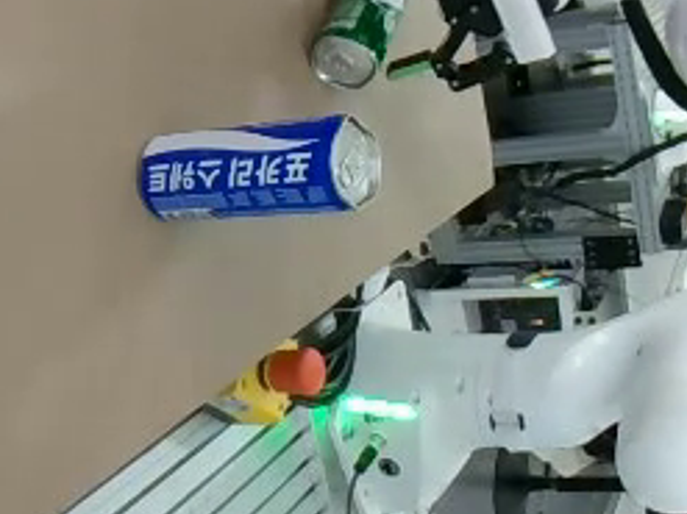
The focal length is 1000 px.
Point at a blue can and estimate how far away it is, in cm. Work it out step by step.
Pixel: (260, 173)
Opposite edges: (137, 188), (380, 159)
Size in pixels = sqrt((380 - 137)^2 + (188 - 159)^2) = 245 px
Actual size: about 14.1 cm
Depth = focal length * actual size / size in pixels = 1000 * 14.1 / 245 = 57.6 cm
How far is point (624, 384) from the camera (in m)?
0.87
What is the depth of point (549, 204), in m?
2.84
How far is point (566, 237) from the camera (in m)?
2.88
